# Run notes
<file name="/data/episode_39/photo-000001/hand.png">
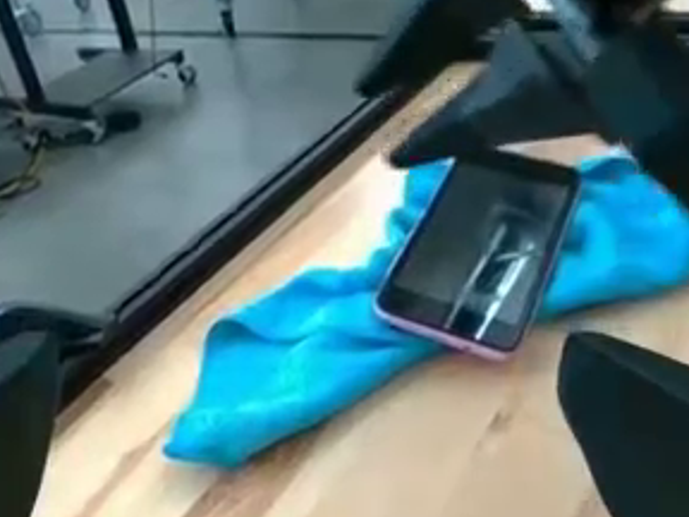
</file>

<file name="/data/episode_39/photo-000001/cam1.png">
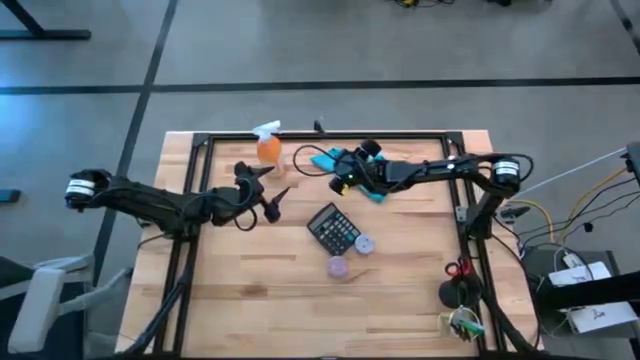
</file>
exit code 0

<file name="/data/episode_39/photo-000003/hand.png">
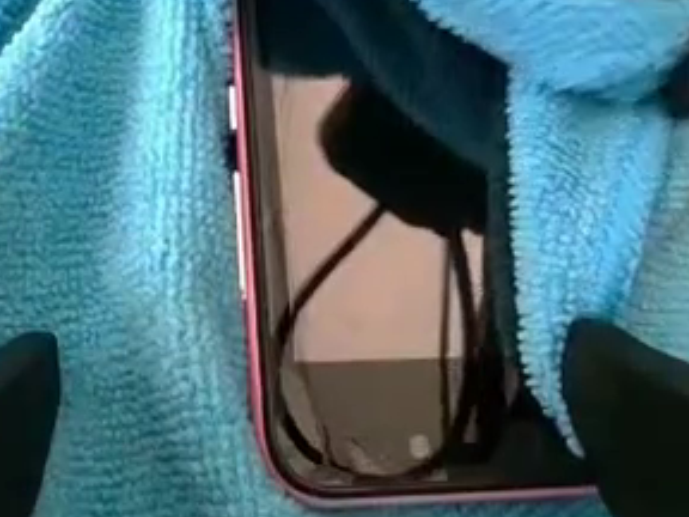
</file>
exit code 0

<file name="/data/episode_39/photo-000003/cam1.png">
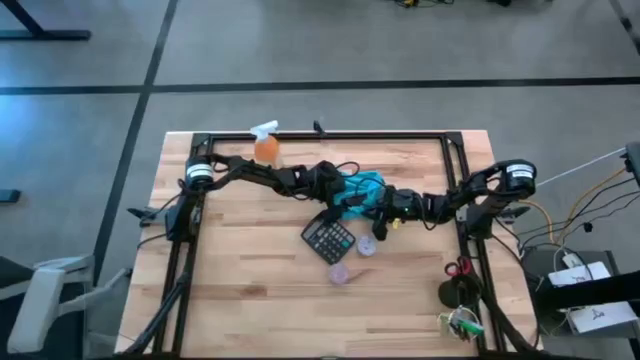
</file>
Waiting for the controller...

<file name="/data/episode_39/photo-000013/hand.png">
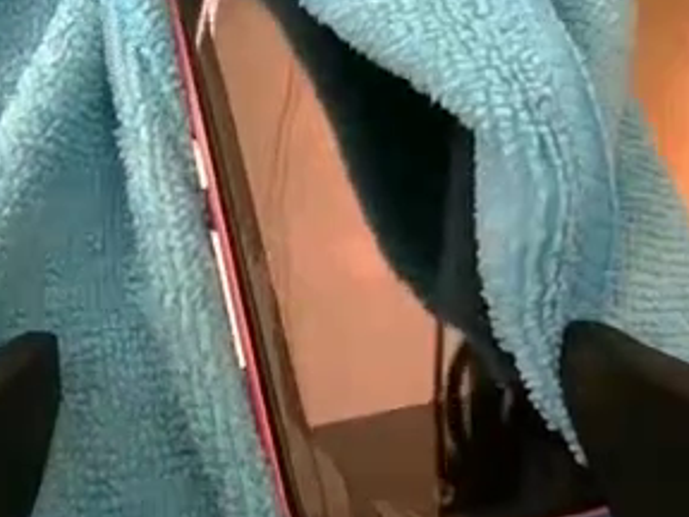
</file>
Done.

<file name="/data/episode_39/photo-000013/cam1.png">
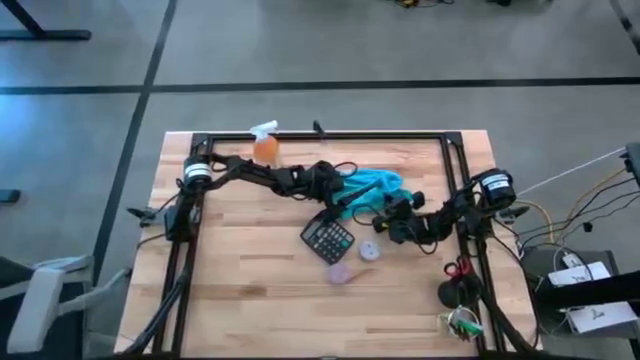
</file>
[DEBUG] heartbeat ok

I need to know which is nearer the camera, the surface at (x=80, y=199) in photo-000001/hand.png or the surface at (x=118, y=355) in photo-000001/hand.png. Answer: The surface at (x=118, y=355) in photo-000001/hand.png is closer to the camera.
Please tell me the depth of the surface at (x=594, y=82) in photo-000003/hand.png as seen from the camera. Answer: Estimated at 4.7 inches.
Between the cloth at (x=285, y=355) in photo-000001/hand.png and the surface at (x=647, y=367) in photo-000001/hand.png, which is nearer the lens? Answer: The surface at (x=647, y=367) in photo-000001/hand.png.
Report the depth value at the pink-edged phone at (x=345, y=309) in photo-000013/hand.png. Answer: 4.4 inches.
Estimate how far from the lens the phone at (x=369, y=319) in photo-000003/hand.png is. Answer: Its depth is about 4.7 inches.
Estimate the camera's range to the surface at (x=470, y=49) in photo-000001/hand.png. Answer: Roughly 12.8 inches.
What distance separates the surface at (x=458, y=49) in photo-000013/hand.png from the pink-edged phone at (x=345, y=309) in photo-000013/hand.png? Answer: roughly 1.5 inches
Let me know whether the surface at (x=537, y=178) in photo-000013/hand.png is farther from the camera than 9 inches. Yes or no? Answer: No
